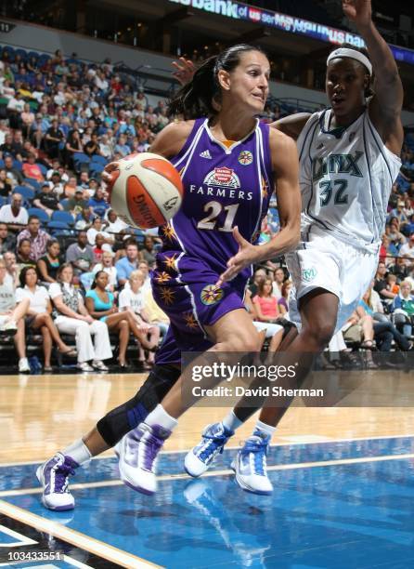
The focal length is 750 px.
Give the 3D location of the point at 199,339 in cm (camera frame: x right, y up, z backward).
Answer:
(-3, -23, -313)

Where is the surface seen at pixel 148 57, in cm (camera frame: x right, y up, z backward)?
(-170, 656, -2180)

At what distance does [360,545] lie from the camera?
8.98 feet

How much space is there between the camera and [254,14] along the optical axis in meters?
20.7

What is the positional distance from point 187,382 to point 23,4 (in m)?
19.1

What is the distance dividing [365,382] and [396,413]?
10.3ft

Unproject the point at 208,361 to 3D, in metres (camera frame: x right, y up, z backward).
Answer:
(0.01, -0.30, -2.97)

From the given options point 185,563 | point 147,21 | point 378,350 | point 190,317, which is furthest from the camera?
point 147,21

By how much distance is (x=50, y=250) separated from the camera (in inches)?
408

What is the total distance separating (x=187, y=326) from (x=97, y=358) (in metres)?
6.71

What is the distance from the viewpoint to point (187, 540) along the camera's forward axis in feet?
8.91

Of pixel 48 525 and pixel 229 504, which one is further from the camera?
pixel 229 504

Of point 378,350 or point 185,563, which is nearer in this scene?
point 185,563

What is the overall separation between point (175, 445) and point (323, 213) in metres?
1.81

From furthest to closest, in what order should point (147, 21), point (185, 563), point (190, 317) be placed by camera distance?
point (147, 21), point (190, 317), point (185, 563)

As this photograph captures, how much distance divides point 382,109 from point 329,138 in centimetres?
31

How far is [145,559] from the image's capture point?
2461 mm

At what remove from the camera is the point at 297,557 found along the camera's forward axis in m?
2.55

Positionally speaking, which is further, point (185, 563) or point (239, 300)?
point (239, 300)

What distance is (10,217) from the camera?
11.1 metres

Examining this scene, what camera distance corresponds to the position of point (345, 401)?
7906 mm

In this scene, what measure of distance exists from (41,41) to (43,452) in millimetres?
17160

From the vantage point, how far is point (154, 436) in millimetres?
2982
